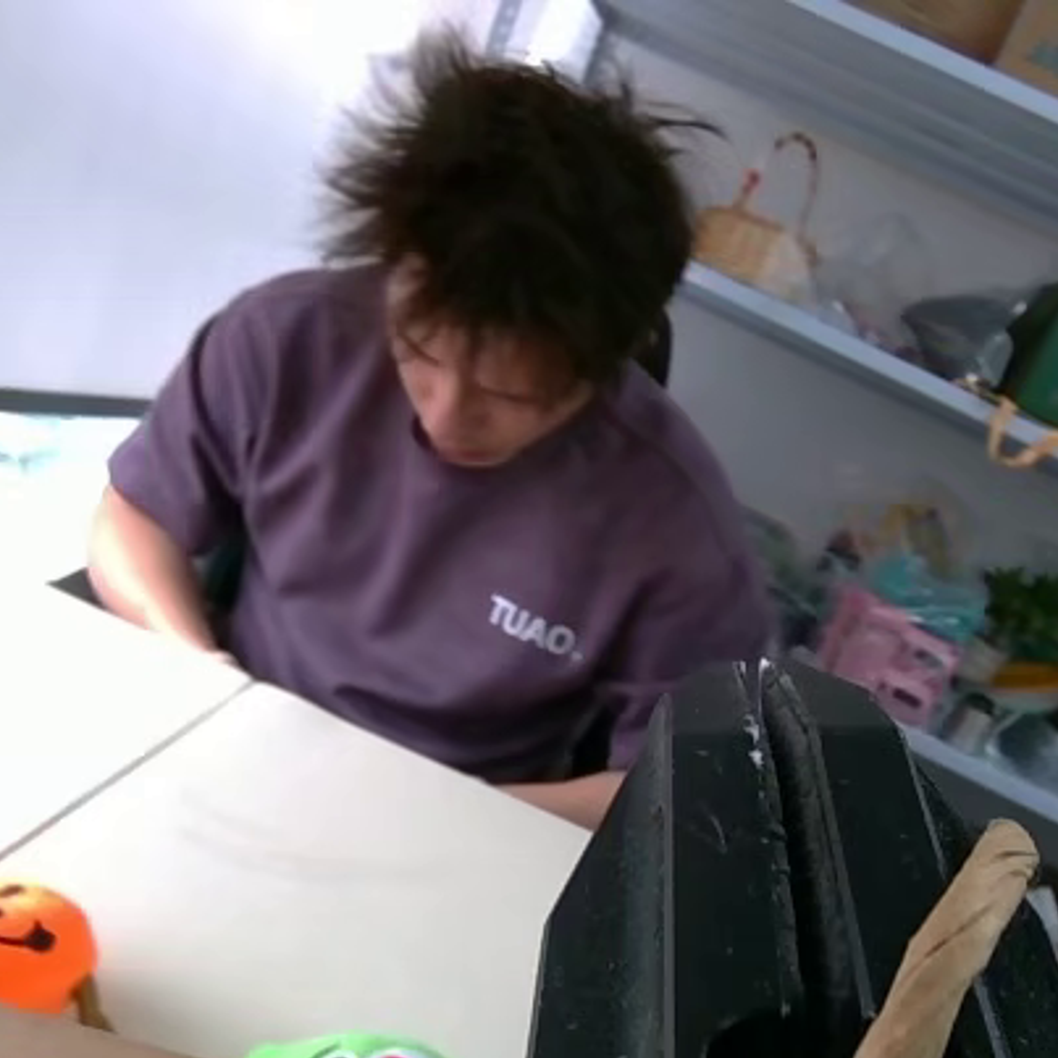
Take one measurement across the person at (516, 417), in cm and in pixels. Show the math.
Real span ≈ 45.0 cm
Endpoints: (246, 292), (741, 522)
Span in the image = √((741 − 246)² + (522 − 292)²) = 546 px
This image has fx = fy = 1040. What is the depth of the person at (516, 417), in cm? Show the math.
Distance from the camera = focal length × real span ÷ span in the image = 1040 × 45.0 ÷ 546 = 85.7 cm
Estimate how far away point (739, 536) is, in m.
0.875
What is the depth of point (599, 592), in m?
0.845
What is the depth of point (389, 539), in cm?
86.1
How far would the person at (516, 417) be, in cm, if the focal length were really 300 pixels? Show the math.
Distance from the camera = focal length × real span ÷ span in the image = 300 × 45.0 ÷ 546 = 24.7 cm
